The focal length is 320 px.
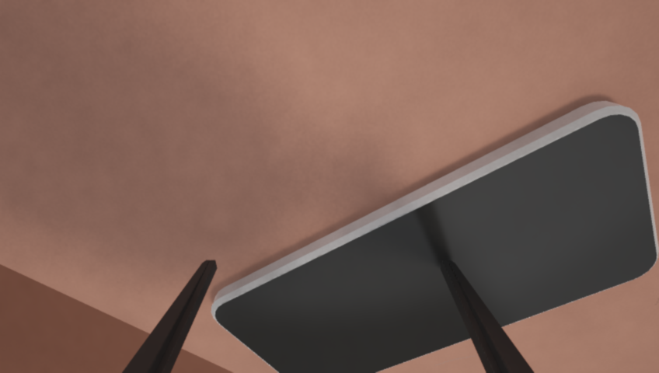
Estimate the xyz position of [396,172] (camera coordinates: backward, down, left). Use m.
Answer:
(-0.103, -0.004, -0.022)

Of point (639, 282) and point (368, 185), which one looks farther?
point (639, 282)

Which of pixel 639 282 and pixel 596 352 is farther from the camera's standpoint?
pixel 596 352

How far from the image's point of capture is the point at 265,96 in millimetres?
90

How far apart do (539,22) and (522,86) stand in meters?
0.016

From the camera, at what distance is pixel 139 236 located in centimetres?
11.4

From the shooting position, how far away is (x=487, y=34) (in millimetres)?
83

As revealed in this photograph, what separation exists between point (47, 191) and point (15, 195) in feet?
0.037

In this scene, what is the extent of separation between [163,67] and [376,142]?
64mm

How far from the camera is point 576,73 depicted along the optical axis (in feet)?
0.290

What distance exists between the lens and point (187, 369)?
0.156m

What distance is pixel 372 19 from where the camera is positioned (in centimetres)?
8.1

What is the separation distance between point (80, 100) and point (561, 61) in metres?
0.136

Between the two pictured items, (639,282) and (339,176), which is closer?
(339,176)

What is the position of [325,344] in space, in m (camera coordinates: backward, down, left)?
(-0.133, 0.067, 0.002)

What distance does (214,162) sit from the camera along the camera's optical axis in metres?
0.100

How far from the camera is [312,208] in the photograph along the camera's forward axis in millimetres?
109

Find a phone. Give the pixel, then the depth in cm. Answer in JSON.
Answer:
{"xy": [478, 217], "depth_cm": 10.2}
